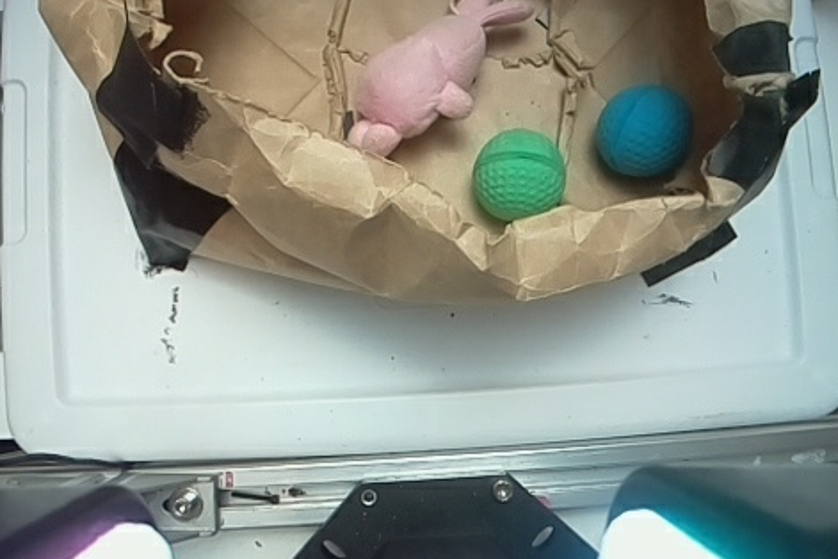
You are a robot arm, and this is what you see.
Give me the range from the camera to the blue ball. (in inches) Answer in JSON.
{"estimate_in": 9.8}
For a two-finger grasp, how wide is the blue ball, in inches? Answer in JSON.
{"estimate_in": 1.6}
